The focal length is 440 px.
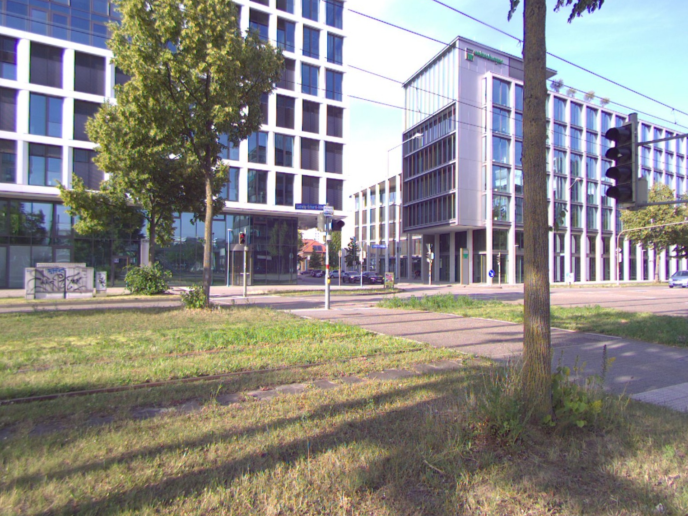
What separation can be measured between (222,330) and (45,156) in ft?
99.2

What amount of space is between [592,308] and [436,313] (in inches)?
192

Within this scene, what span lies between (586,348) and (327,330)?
4.45 meters

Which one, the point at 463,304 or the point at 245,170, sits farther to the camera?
the point at 245,170

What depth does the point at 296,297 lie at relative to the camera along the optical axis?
1890 centimetres

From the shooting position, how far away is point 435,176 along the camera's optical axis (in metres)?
59.4

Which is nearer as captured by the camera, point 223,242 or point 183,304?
point 183,304

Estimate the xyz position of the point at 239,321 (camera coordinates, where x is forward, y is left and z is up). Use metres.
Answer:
(10.02, 2.38, -1.38)

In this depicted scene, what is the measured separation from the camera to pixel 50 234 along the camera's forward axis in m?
32.1

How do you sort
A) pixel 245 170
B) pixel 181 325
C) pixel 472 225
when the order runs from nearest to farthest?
pixel 181 325 < pixel 245 170 < pixel 472 225

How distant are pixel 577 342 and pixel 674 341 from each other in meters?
1.83

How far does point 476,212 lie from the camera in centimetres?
5496

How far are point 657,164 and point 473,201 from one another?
1742 inches

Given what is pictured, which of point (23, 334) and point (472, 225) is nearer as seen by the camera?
point (23, 334)

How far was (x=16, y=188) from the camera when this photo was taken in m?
29.4

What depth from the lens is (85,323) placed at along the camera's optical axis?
32.3ft

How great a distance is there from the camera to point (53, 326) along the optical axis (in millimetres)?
9251

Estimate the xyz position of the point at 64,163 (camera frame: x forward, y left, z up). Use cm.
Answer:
(3077, 2004, 649)

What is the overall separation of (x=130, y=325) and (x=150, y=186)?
14000 millimetres

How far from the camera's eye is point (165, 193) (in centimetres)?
2226

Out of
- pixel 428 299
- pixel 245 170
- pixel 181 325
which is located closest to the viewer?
pixel 181 325

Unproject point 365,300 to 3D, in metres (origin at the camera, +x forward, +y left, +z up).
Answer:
(17.08, -0.82, -1.58)

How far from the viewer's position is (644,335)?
893cm
